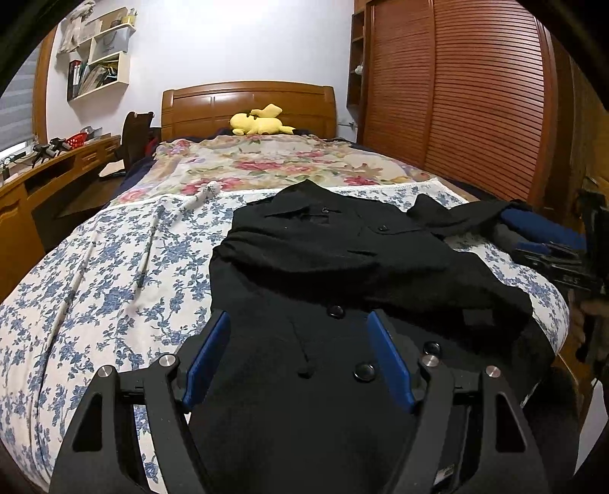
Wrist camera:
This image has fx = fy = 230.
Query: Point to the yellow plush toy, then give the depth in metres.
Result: (261,122), 1.365 m
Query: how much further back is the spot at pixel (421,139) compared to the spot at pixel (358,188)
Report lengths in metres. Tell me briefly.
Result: About 0.301 m.
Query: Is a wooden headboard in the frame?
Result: Yep.
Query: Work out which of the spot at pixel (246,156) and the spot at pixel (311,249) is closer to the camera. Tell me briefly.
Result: the spot at pixel (311,249)
